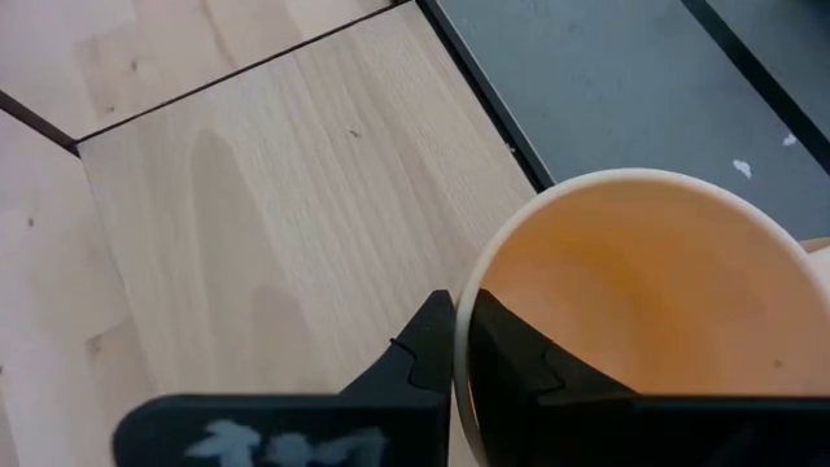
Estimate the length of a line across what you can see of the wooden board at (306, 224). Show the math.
Physical size ≈ 19.2 cm
Edges: (129, 301), (501, 141)
Size in the image = √((501 - 129)² + (301 - 141)²) = 405 px
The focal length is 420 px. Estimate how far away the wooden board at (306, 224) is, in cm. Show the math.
Distance from the camera = focal length × physical size / size in the image = 420 × 19.2 / 405 = 19.9 cm
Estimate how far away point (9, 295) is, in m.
0.238
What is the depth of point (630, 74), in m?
1.236
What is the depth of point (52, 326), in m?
0.233
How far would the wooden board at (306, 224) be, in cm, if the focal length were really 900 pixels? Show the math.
Distance from the camera = focal length × physical size / size in the image = 900 × 19.2 / 405 = 42.7 cm
